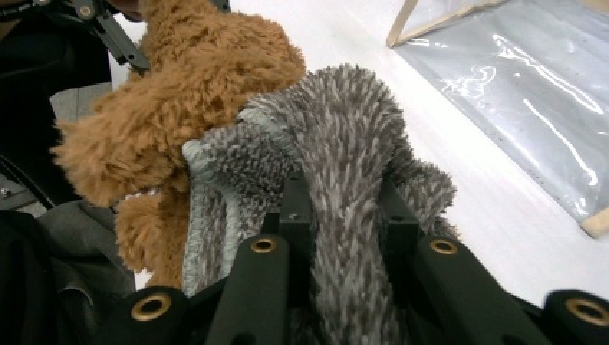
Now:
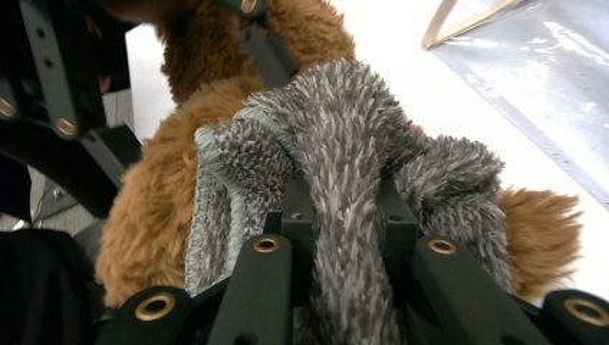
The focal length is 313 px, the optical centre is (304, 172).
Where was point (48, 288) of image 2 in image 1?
[10, 258]
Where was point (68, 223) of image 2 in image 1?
hidden
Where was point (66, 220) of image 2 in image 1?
hidden
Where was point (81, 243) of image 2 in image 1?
[44, 224]
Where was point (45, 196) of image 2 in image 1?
out of view
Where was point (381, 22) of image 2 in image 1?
[352, 23]
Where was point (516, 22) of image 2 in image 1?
[466, 30]
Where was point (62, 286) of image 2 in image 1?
[26, 258]
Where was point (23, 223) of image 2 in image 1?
out of view
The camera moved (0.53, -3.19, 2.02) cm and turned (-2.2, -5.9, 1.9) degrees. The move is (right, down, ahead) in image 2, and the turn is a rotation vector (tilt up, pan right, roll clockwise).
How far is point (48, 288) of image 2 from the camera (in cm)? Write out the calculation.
Match in image 1: (10, 258)
Lens distortion: small
Without the rotation = (10, 258) rotated by (2.2, 5.9, -1.9) degrees = (70, 247)
Parallax in y = 247 - 288 = -41 px
Pixels from centre = 247 - 172 = 75 px
Depth = (focal length * move down - pixels from centre * move ahead) / parallax = (313 * (-3.19) - 75 * 2.02) / (-41) = (-998.47 - 151.5) / (-41) = -1149.97 / (-41) = 28.0 cm
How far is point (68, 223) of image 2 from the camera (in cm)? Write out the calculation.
Match in image 1: hidden, so can't triangulate
Depth by eye ≈ 115.3 cm
